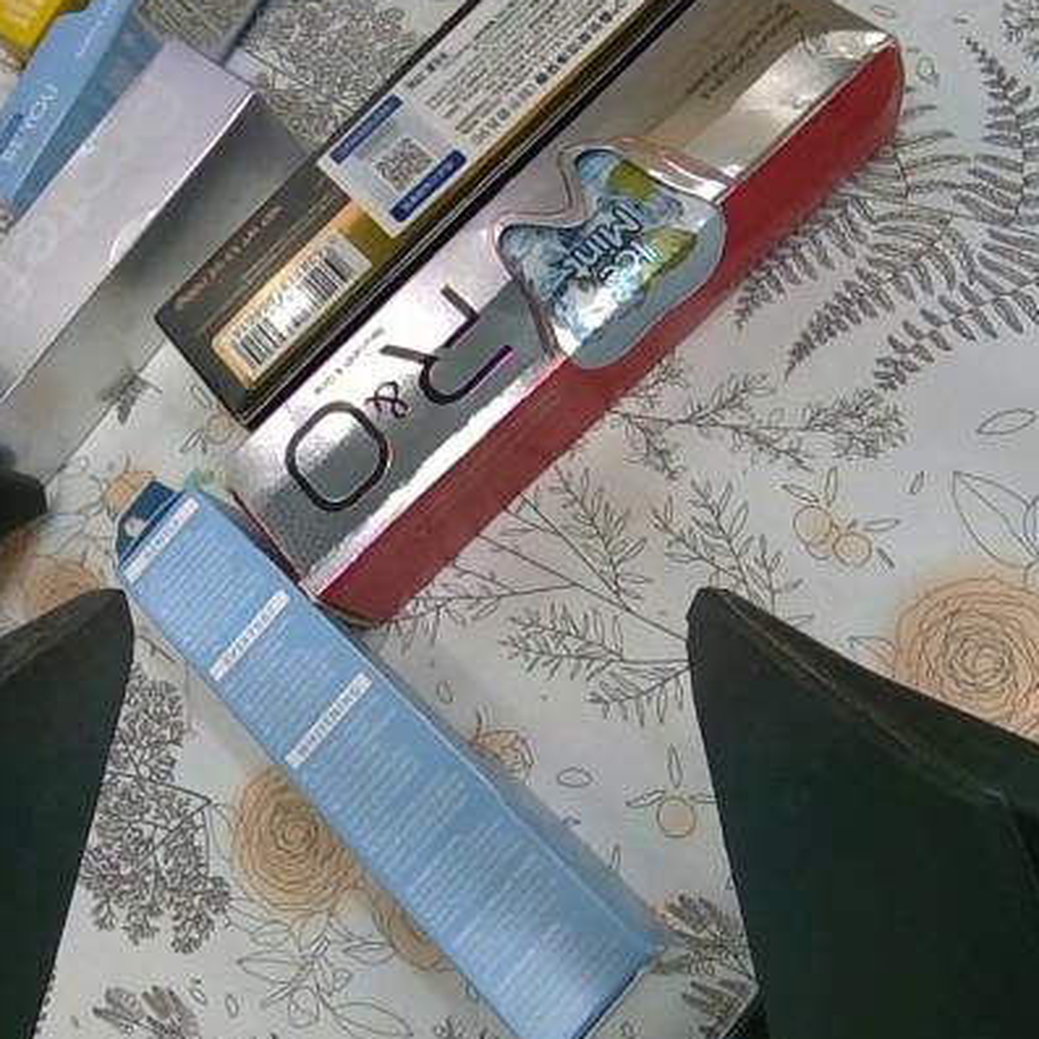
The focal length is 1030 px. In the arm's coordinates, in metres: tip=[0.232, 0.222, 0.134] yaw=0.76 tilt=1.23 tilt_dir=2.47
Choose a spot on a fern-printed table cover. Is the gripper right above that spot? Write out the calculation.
Fern-printed table cover: pixel (951, 443)
Where the gripper would land: (579, 706)
Error right in the picture ≈ 0.092 m
Error up in the picture ≈ 0.058 m
Picture right, in the arm's axes = (cos(yaw), sin(yaw)) = (cos(0.76), sin(0.76)) = (0.725, 0.689)
Picture up, in the arm's axes = (-sin(yaw), cos(yaw)) = (-0.689, 0.725)
Move = error right · picture right + error up · picture up = 0.092 · (0.725, 0.689) + 0.058 · (-0.689, 0.725) = (0.027, 0.105) m
New position = tip + move = (0.232, 0.222) + (0.027, 0.105) = (0.259, 0.327) m
Distance to move = √(0.027² + 0.105²) = 0.108 m
Lined up (within 0.02 m)? 0.108 ≥ 0.02, so no
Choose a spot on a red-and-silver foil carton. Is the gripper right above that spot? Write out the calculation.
Red-and-silver foil carton: pixel (603, 255)
Where the gripper would land: (579, 706)
Error right in the picture ≈ 0.019 m
Error up in the picture ≈ 0.099 m
Picture right, in the arm's axes = (cos(yaw), sin(yaw)) = (cos(0.76), sin(0.76)) = (0.725, 0.689)
Picture up, in the arm's axes = (-sin(yaw), cos(yaw)) = (-0.689, 0.725)
Move = error right · picture right + error up · picture up = 0.019 · (0.725, 0.689) + 0.099 · (-0.689, 0.725) = (-0.054, 0.085) m
New position = tip + move = (0.232, 0.222) + (-0.054, 0.085) = (0.178, 0.307) m
Distance to move = √((-0.054)² + 0.085²) = 0.101 m
Lined up (within 0.02 m)? 0.101 ≥ 0.02, so no
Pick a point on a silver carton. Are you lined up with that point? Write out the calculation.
Silver carton: pixel (51, 333)
Where the gripper would land: (579, 706)
Error right in the picture ≈ -0.141 m
Error up in the picture ≈ 0.107 m
Picture right, in the arm's axes = (cos(yaw), sin(yaw)) = (cos(0.76), sin(0.76)) = (0.725, 0.689)
Picture up, in the arm's axes = (-sin(yaw), cos(yaw)) = (-0.689, 0.725)
Move = error right · picture right + error up · picture up = -0.141 · (0.725, 0.689) + 0.107 · (-0.689, 0.725) = (-0.176, -0.020) m
New position = tip + move = (0.232, 0.222) + (-0.176, -0.020) = (0.056, 0.202) m
Distance to move = √((-0.176)² + (-0.020)²) = 0.177 m
Lined up (within 0.02 m)? 0.177 ≥ 0.02, so no
